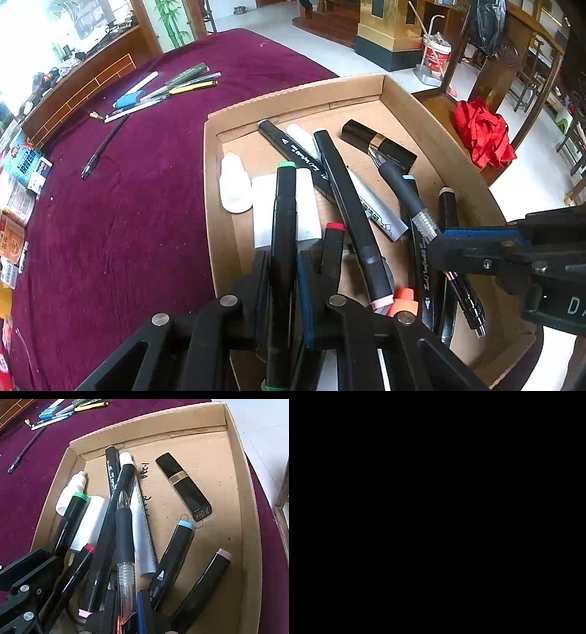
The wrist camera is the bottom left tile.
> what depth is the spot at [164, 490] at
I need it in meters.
Maybe 0.200 m.
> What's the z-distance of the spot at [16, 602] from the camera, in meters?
0.109 m, roughly.
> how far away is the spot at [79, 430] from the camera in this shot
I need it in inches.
It's roughly 13.6 in from the lens.
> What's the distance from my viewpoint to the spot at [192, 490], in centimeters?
It's 16.8 cm away.
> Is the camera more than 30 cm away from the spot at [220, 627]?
Nope.
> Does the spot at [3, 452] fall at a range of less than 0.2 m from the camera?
Nope.
